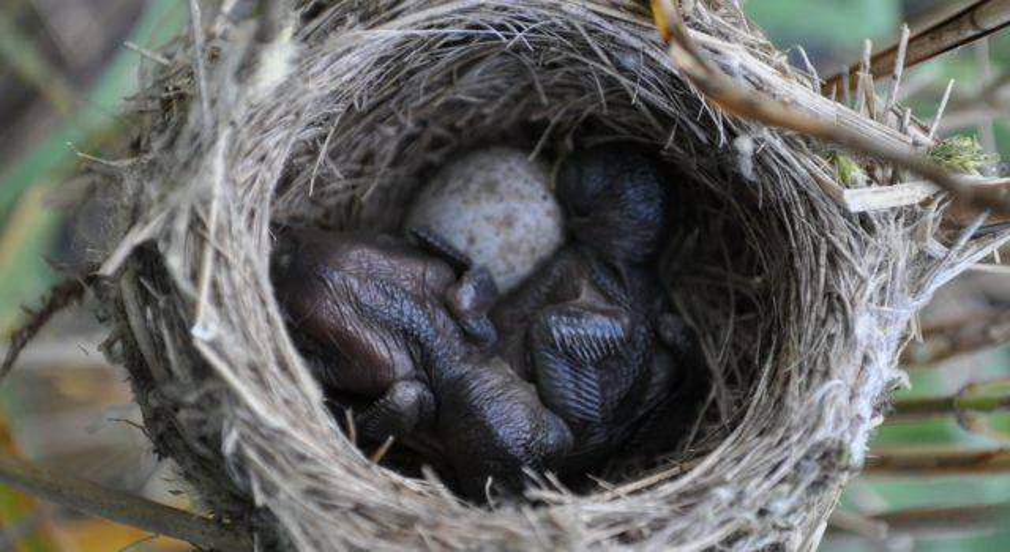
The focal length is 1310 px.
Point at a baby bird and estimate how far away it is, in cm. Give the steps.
Location: (597, 306)
Endpoints: (581, 470), (613, 145)
Size in the image = √((613 - 581)² + (470 - 145)²) = 327 px
Actual size ≈ 3.4 cm
Distance = focal length × actual size / size in the image = 1310 × 3.4 / 327 = 13.6 cm
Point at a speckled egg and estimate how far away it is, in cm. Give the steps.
Location: (493, 212)
Endpoints: (431, 180), (559, 245)
Size in the image = √((559 - 431)² + (245 - 180)²) = 144 px
Actual size ≈ 1.5 cm
Distance = focal length × actual size / size in the image = 1310 × 1.5 / 144 = 13.6 cm
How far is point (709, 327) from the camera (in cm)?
13.9
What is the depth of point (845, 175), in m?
0.120
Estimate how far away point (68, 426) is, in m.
0.153
